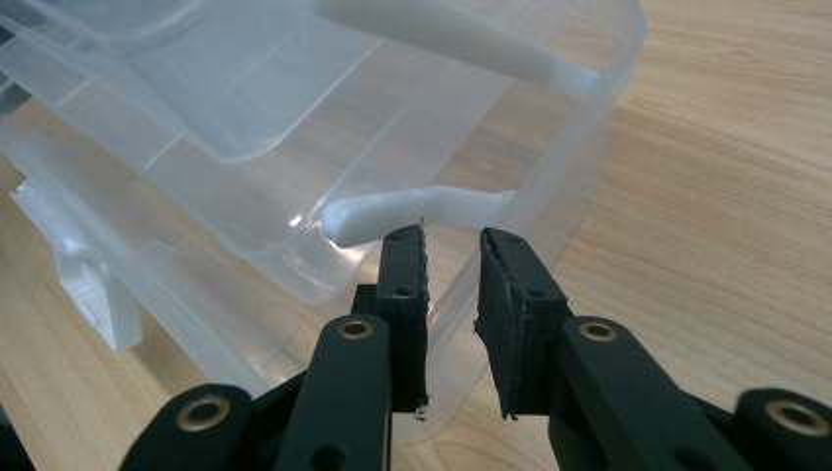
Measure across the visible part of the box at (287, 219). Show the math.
Real span ≈ 23.7 cm
Opposite edges: (34, 219), (579, 219)
Span in the image = 579 - 34 = 545 px
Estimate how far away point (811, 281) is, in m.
0.184
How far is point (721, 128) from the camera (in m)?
0.234
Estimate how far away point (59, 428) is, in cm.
22.7
